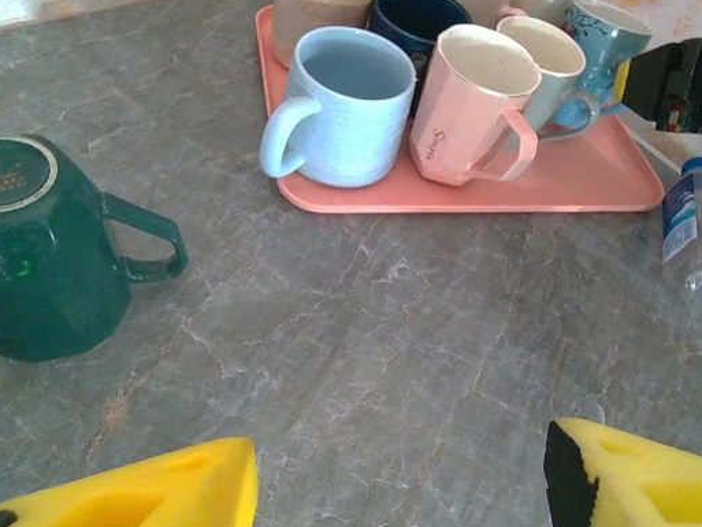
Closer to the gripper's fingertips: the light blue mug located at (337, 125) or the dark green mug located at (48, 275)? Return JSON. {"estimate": "dark green mug"}
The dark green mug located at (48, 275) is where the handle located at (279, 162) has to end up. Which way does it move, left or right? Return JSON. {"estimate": "left"}
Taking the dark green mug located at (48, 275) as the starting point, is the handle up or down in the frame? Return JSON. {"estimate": "up"}
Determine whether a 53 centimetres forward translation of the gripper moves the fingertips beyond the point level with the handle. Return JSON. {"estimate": true}
